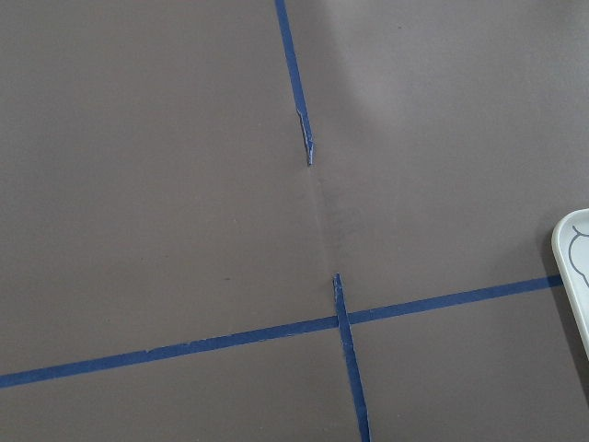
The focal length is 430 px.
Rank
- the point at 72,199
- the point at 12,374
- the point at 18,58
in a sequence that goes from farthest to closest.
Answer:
the point at 18,58
the point at 72,199
the point at 12,374

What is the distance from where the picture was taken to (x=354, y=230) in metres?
0.40

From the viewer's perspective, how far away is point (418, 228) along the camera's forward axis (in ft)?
1.31

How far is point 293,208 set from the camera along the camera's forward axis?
39.7 cm

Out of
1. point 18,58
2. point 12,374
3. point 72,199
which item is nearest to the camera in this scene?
point 12,374

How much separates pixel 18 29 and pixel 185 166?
0.23 m

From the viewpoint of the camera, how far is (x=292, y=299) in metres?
0.38

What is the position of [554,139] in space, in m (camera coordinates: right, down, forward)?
(0.262, -0.085, 0.431)

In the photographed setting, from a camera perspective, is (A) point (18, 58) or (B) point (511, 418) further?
(A) point (18, 58)

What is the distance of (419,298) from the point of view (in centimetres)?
38.2

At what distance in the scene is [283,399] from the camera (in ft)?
1.16

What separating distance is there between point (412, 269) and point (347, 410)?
13.4 cm

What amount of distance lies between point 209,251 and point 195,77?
0.18m

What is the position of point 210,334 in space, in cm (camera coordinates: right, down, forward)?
(-7.2, 9.4, 36.4)

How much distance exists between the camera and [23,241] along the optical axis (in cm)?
37.4

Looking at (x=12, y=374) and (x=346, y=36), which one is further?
(x=346, y=36)

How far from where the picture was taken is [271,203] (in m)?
0.40

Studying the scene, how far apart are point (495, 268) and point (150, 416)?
32.6 cm

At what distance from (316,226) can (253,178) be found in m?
0.07

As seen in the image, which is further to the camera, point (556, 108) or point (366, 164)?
point (556, 108)

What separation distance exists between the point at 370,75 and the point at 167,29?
212 millimetres

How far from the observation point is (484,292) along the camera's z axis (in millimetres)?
387

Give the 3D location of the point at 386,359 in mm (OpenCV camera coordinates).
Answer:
(79, 117, 367)
